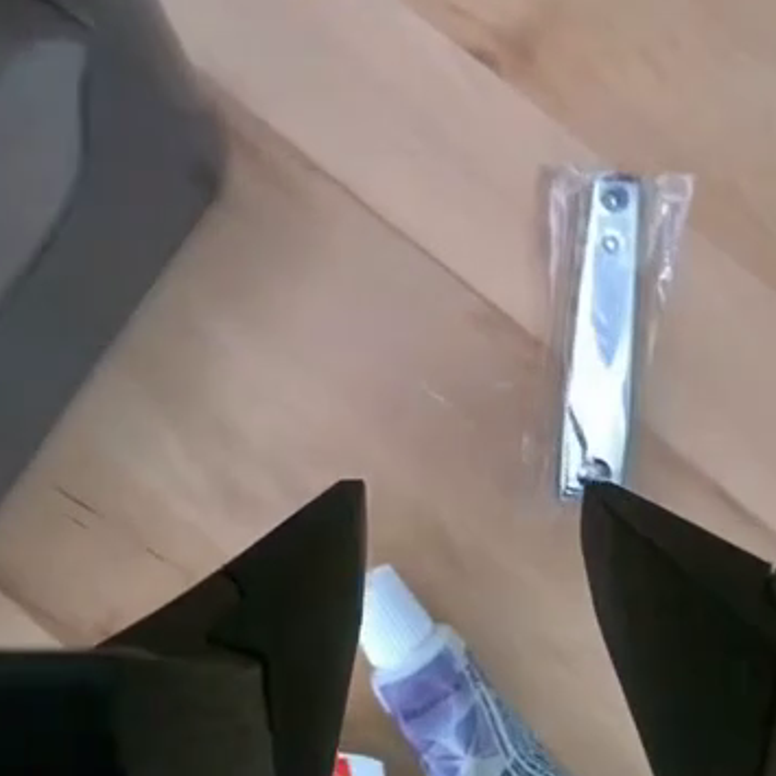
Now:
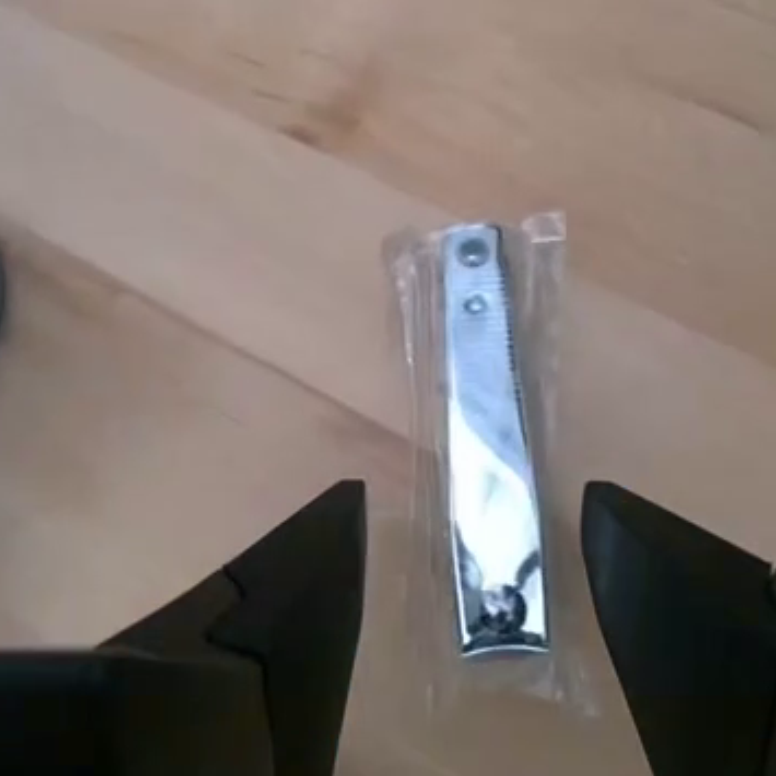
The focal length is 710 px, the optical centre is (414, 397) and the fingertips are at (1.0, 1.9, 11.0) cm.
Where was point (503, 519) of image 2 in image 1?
[603, 412]
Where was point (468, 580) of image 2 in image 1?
[571, 448]
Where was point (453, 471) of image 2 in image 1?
[573, 370]
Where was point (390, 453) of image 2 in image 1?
[520, 344]
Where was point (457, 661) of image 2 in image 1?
[555, 501]
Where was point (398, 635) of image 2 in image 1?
[510, 476]
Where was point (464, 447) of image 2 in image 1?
[583, 354]
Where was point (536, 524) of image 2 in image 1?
[625, 421]
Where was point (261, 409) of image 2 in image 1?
[422, 291]
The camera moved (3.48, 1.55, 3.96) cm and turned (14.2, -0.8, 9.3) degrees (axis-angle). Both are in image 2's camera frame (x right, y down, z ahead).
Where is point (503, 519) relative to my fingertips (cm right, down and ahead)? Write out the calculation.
In image 1: (603, 412)
Lens distortion: small
With the camera's turn undone = (603, 412) rotated by (-14.2, 0.8, -9.3) degrees = (634, 559)
Disparity in x = 634 - 503 = 131 px
Pixels from centre = 634 - 414 = 220 px
Depth = (focal length · move right - pixels from centre · move ahead) / disparity = (710 · 3.48 - 220 · 3.96) / 131 = (2470.8 - 871.2) / 131 = 1599.6 / 131 = 12.2 cm
Right of the camera = (x - centre x) · depth / focal length = (503 - 414) · 12.2 / 710 = 1.5 cm
Down from the camera = (y - centre y) · depth / focal length = (519 - 397) · 12.2 / 710 = 2.1 cm
From the fingertips = (right, down, depth) - fingertips = (1.5, 2.1, 12.2) - (1.0, 1.9, 11.0) = (0.5, 0.2, 1.2) cm
Between the fingers? maybe
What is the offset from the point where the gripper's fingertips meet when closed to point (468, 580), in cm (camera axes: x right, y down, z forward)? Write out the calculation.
In image 1: (571, 448)
Lens distortion: small
With the camera's turn undone = (571, 448) rotated by (-14.2, 0.8, -9.3) degrees = (610, 603)
Disparity in x = 610 - 468 = 142 px
Pixels from centre = 610 - 414 = 196 px
Depth = (focal length · move right - pixels from centre · move ahead) / disparity = (710 · 3.48 - 196 · 3.96) / 142 = (2470.8 - 776.16) / 142 = 1694.64 / 142 = 11.9 cm
Right of the camera = (x - centre x) · depth / focal length = (468 - 414) · 11.9 / 710 = 0.9 cm
Down from the camera = (y - centre y) · depth / focal length = (580 - 397) · 11.9 / 710 = 3.1 cm
From the fingertips = (right, down, depth) - fingertips = (0.9, 3.1, 11.9) - (1.0, 1.9, 11.0) = (-0.1, 1.2, 0.9) cm
Between the fingers? maybe
